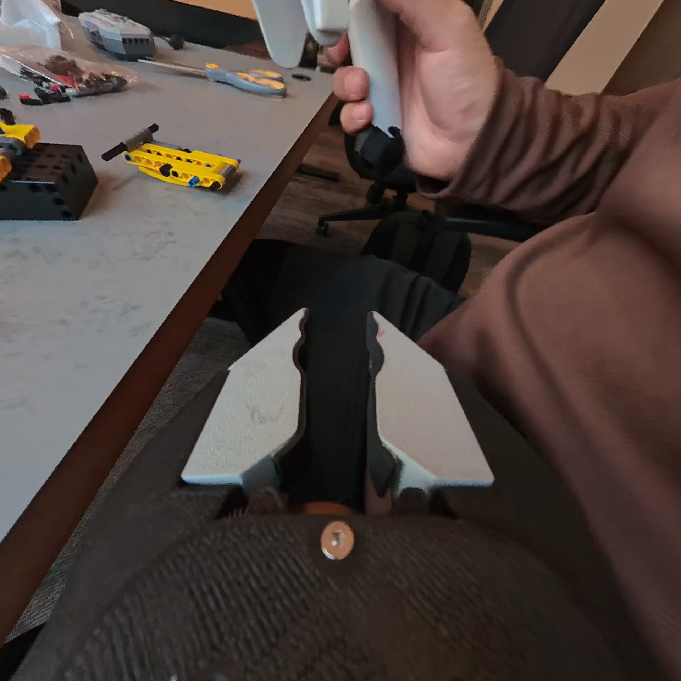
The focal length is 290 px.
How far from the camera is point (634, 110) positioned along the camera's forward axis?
0.713 feet

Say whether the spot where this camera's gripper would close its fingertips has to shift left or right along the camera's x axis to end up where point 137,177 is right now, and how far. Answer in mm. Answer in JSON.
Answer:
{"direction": "left", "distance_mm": 164}

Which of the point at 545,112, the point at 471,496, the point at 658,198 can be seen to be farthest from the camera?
the point at 545,112

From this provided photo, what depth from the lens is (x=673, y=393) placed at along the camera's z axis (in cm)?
10.4

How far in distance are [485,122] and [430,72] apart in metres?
0.051

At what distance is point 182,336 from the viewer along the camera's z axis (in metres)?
0.170

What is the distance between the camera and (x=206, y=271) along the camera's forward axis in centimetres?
18.3

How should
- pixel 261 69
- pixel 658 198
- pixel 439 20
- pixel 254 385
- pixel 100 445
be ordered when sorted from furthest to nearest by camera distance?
pixel 261 69, pixel 439 20, pixel 658 198, pixel 100 445, pixel 254 385

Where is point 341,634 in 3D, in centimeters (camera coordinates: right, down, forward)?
(0.0, 4.1, 4.0)

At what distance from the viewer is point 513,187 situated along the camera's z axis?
0.771ft

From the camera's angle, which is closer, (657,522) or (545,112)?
(657,522)

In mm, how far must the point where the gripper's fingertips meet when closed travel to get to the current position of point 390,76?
180

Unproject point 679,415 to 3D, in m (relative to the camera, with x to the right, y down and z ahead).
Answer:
(0.114, 0.025, 0.096)

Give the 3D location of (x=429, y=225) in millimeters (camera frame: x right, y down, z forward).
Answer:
(232, -300, 744)

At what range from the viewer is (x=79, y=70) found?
0.334 meters

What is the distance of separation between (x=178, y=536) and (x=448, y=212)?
12.36 inches

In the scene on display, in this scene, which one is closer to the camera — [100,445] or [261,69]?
[100,445]

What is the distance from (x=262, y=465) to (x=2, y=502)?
10.3 centimetres

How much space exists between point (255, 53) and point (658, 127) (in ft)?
2.503

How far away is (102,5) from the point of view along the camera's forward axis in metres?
0.544

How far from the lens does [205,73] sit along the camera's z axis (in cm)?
41.2

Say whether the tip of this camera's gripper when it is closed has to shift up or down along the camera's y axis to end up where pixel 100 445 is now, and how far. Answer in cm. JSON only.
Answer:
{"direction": "down", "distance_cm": 6.0}

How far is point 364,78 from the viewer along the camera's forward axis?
0.640ft

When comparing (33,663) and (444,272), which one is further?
(444,272)

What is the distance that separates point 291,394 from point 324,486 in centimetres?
15.4

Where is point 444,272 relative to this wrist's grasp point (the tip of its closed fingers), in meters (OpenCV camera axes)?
(0.289, -0.174, 0.643)

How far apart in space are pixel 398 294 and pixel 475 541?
0.927 feet
